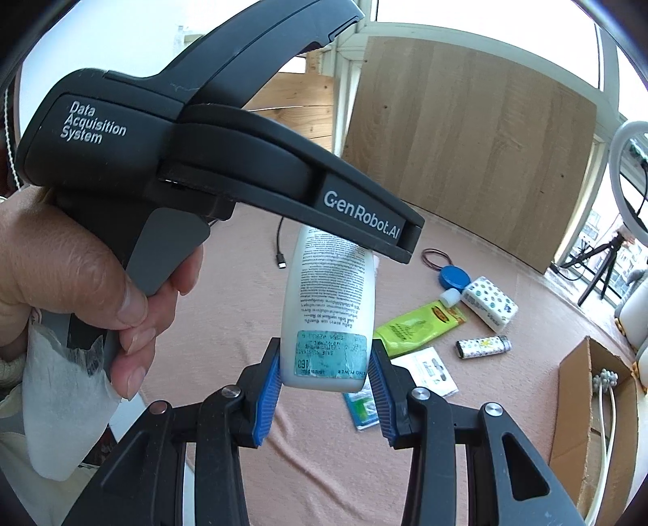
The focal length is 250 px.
Depth ordering question: point <344, 138> in front of point <531, 313> relative to the camera?
no
I'd like the distance from the camera to point <459, 163>. [cm]
around 41.3 centimetres
If you measured straight from point <482, 265> to point <244, 468> with a ruler, what would you get (cm)?
around 43.6 centimetres
Looking at this photo, is point <325, 416> or point <482, 265> farther from where the picture was taken?
point <482, 265>
